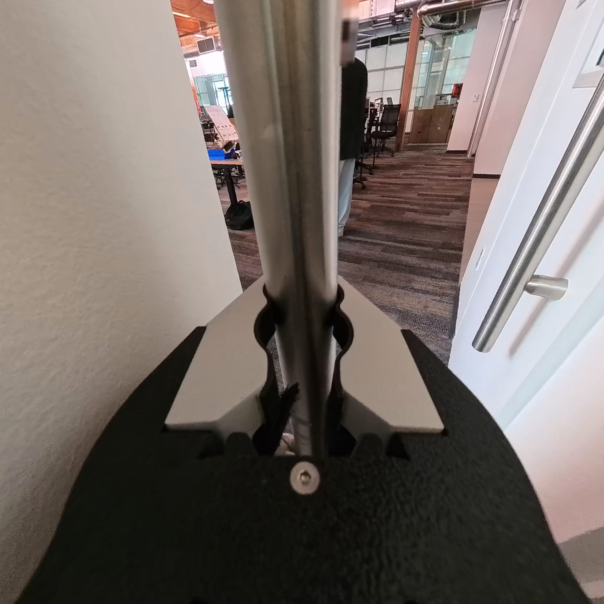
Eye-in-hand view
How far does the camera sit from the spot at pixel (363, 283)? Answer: Approximately 2040 mm
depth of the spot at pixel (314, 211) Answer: Approximately 87 mm
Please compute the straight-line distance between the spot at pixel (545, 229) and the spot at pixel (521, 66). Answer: Approximately 5156 mm
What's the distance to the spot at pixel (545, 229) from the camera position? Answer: Approximately 339 mm
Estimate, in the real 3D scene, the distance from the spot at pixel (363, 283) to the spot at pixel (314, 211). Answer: Approximately 2017 mm
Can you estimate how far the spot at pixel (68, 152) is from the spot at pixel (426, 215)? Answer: Approximately 3613 mm
